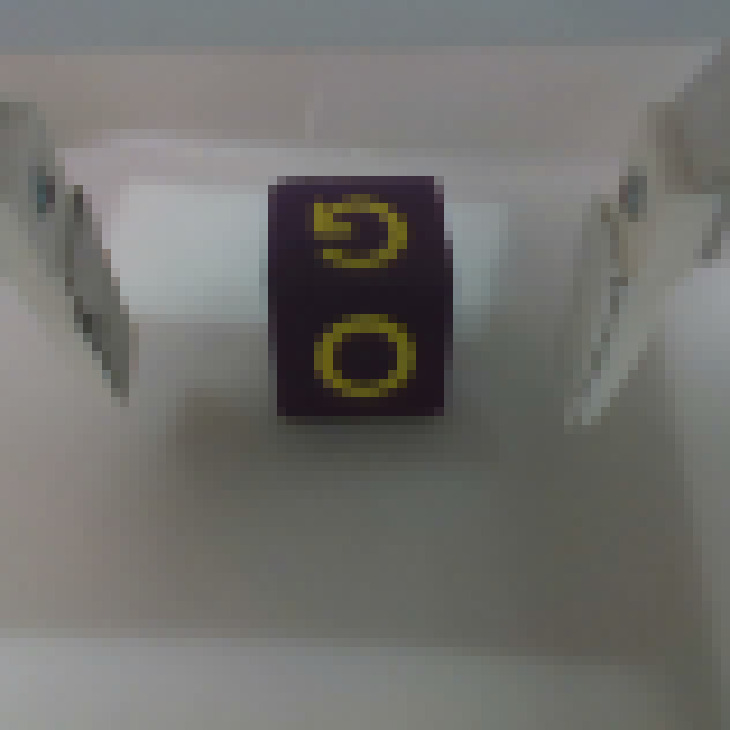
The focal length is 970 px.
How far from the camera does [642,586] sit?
186 millimetres

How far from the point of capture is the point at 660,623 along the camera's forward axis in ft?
0.594

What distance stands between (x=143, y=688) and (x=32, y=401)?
0.072m

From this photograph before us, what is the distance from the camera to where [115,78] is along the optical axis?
259mm

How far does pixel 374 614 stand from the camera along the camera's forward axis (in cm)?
18.2

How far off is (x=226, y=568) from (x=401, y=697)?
42mm

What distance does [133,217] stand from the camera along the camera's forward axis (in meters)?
0.249

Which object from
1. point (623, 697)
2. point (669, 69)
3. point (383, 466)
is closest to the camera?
point (623, 697)

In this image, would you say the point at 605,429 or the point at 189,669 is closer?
the point at 189,669

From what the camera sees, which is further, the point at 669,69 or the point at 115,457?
the point at 669,69

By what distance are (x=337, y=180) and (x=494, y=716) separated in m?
0.109

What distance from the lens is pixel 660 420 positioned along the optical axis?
212 mm

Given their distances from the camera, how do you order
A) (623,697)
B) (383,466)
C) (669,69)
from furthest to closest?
1. (669,69)
2. (383,466)
3. (623,697)

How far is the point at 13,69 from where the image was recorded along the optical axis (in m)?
0.257

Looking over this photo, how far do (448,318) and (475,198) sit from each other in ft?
0.251

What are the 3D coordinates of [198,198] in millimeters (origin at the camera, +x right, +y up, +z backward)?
(-43, 44, -255)

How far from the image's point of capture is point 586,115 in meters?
0.260

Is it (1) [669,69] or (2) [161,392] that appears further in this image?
(1) [669,69]

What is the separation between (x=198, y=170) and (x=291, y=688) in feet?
0.475

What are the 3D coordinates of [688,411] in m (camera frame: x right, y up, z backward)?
(0.071, -0.010, -0.214)

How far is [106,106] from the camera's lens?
0.864 ft

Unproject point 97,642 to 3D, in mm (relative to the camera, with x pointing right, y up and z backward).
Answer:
(-48, -50, -178)
